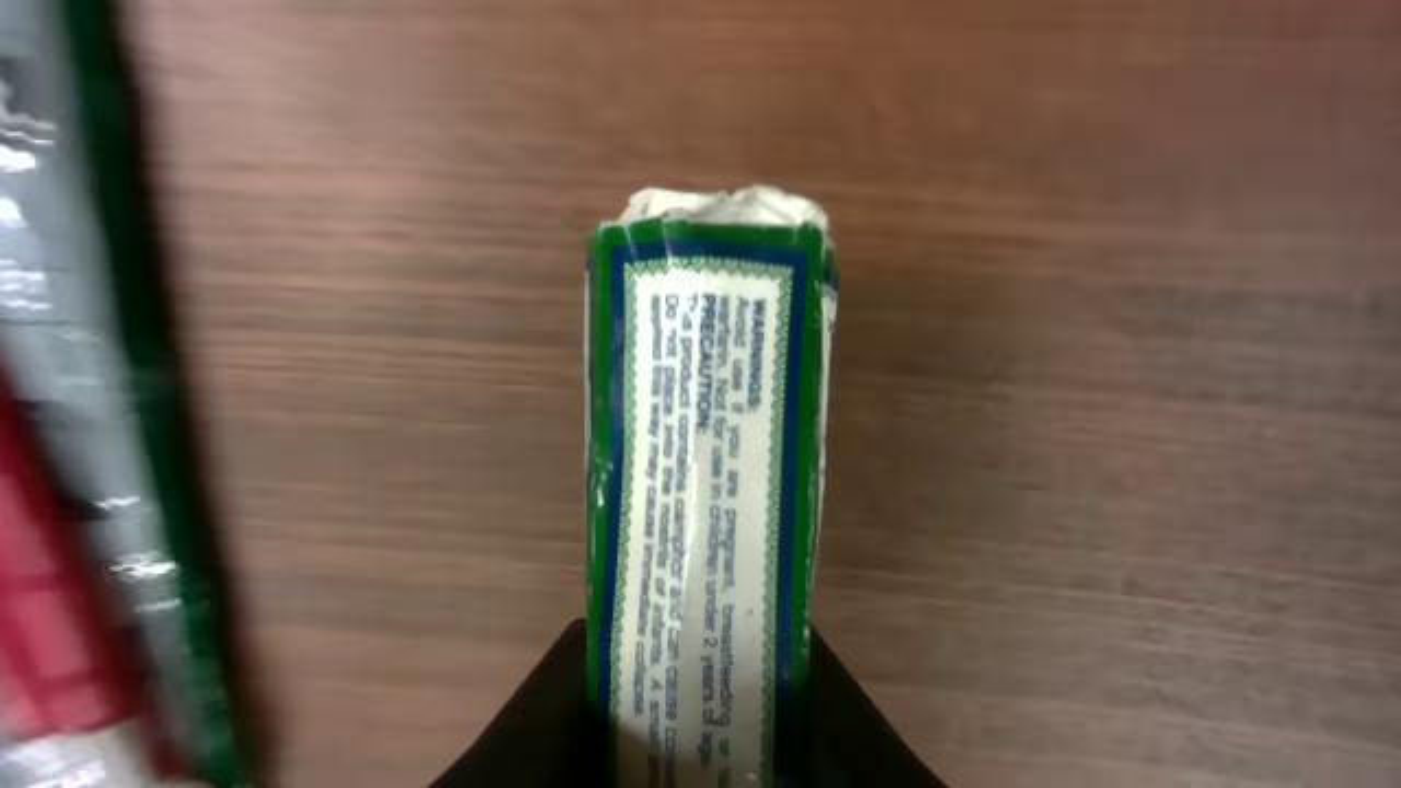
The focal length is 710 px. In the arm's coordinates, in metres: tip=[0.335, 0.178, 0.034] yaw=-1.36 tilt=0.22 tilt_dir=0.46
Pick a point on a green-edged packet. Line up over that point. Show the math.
Green-edged packet: at (705, 504)
Going straight down, the gripper lands at: (692, 652)
Error right in the image ≈ 0.003 m
Error up in the image ≈ 0.029 m
Image right, in the arm's axes = (cos(yaw), sin(yaw)) = (cos(-1.36), sin(-1.36)) = (0.209, -0.978)
Image up, in the arm's axes = (-sin(yaw), cos(yaw)) = (0.978, 0.209)
Move = error right × image right + error up × image up = 0.003 × (0.209, -0.978) + 0.029 × (0.978, 0.209) = (0.029, 0.003) m
Goal = tip + move = (0.335, 0.178) + (0.029, 0.003) = (0.364, 0.181) m
Length of the move = √(0.029² + 0.003²) = 0.029 m
Lined up before moving (within 0.02 m)? 0.029 ≥ 0.02, so no
